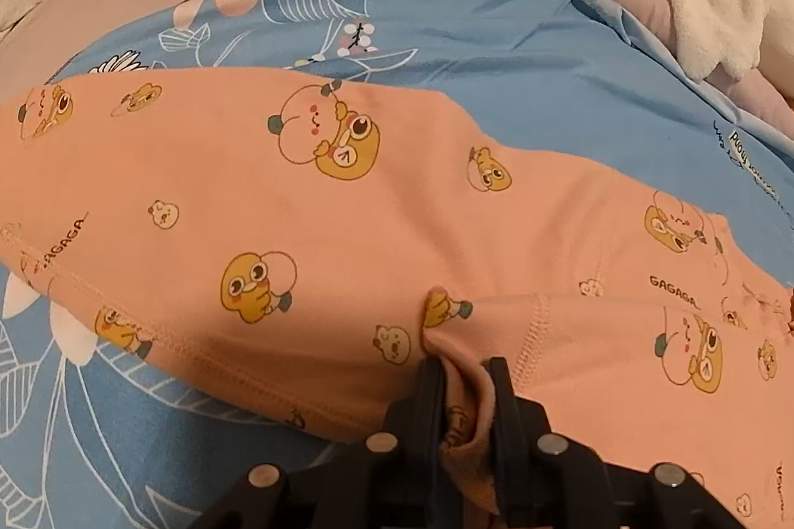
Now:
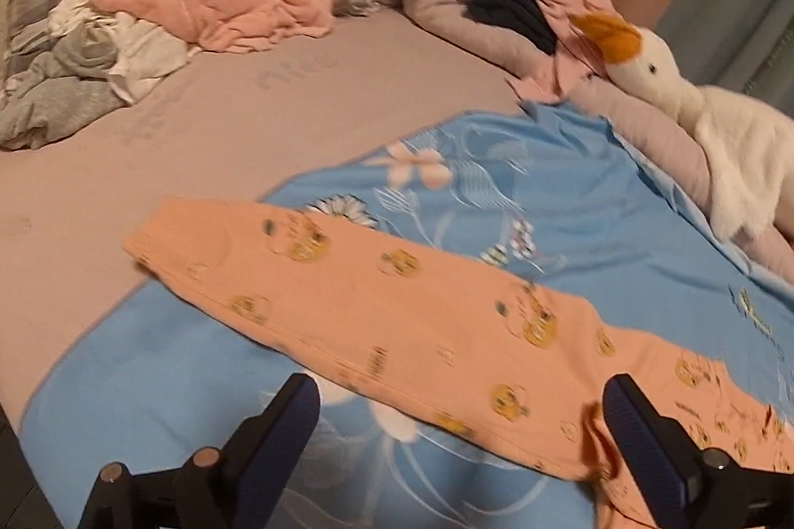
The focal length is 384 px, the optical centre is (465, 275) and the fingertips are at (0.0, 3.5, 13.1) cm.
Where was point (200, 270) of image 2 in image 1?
out of view
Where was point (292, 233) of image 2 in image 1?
[41, 110]
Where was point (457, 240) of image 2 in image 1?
[248, 59]
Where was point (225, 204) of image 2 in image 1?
out of view
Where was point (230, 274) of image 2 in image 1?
out of view
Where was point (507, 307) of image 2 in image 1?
[288, 121]
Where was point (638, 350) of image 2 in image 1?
[564, 185]
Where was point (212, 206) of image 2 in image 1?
out of view
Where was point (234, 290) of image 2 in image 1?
out of view
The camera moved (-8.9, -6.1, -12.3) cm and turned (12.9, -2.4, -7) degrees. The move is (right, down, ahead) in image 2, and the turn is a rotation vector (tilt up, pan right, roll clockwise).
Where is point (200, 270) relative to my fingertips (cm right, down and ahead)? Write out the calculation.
Match in image 1: out of view, so can't triangulate
Estimated depth ≈ 19.3 cm
Right of the camera ≈ -16.1 cm
Down from the camera ≈ -0.3 cm
From the fingertips = (right, down, depth) - fingertips = (-16.1, -0.3, 19.3) - (0.0, 3.5, 13.1) = (-16.1, -3.8, 6.2) cm
Is that point where the fingertips would close? no
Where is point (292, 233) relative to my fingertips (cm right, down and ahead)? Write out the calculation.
Match in image 1: (41, 110)
Lens distortion: too large to triangulate
Estimated depth ≈ 23.7 cm
Right of the camera ≈ -11.5 cm
Down from the camera ≈ -2.8 cm
From the fingertips = (right, down, depth) - fingertips = (-11.5, -2.8, 23.7) - (0.0, 3.5, 13.1) = (-11.5, -6.3, 10.6) cm
Is that point where the fingertips would close? no
